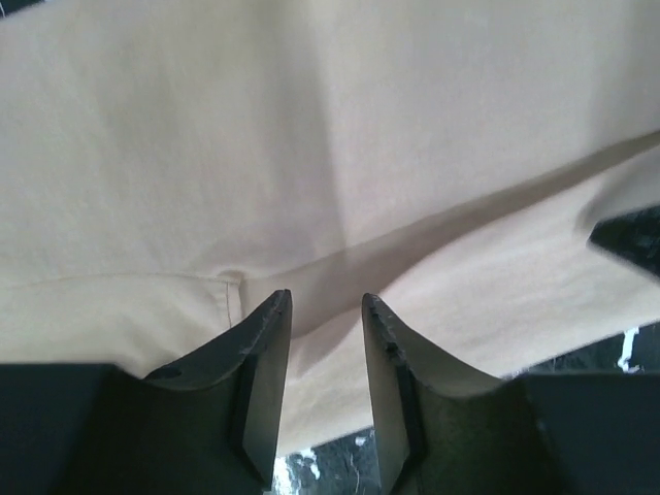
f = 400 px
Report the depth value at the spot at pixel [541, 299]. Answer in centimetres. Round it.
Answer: It's 20 cm away.
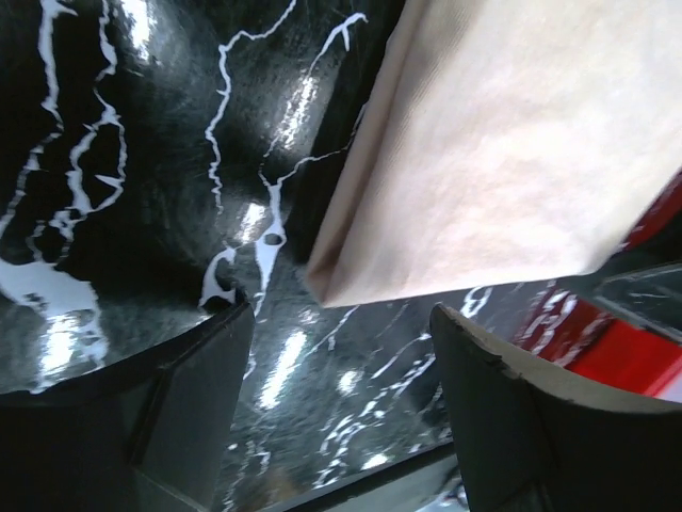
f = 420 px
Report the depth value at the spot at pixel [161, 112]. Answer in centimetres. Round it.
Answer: It's 10 cm away.
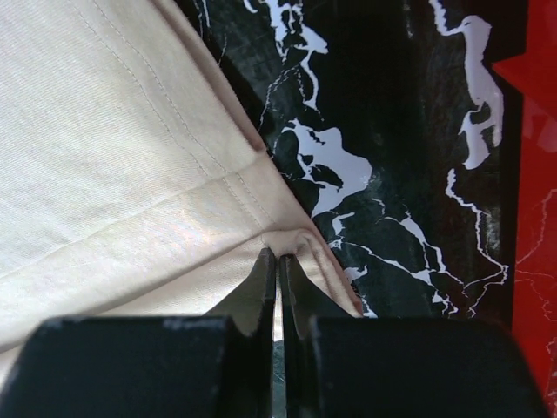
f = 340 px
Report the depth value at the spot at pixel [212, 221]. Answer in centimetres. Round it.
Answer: It's 15 cm away.
